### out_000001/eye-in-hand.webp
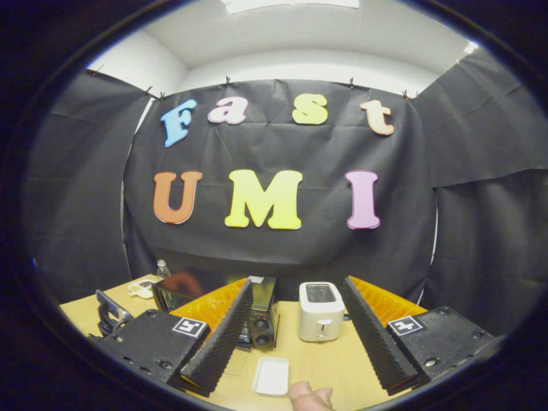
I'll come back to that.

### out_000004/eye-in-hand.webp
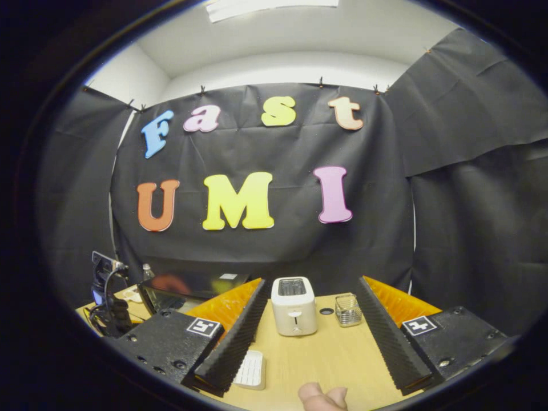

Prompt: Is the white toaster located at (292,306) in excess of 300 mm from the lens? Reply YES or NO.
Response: YES

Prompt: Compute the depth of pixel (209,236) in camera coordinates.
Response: Close to 868 mm.

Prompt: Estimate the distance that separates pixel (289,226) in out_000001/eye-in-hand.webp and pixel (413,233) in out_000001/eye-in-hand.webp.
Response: It's about 635 mm.

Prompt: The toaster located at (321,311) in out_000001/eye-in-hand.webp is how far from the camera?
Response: Depth: 402 mm.

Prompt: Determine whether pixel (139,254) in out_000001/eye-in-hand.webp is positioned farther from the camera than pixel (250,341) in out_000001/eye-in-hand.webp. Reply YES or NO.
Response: YES

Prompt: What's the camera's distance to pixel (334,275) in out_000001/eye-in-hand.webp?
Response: Looks like 769 mm.

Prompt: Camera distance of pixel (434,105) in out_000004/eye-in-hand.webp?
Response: Roughly 454 mm.

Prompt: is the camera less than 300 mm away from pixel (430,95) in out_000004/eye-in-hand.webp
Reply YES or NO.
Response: NO

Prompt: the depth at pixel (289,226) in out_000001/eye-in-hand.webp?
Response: Roughly 824 mm.

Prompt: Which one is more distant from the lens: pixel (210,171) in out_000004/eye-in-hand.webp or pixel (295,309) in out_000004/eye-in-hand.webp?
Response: Pixel (210,171) in out_000004/eye-in-hand.webp is deeper.

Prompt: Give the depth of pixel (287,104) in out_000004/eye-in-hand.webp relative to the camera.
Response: Roughly 947 mm.

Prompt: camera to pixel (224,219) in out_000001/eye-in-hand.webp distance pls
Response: The camera is 857 mm from pixel (224,219) in out_000001/eye-in-hand.webp.

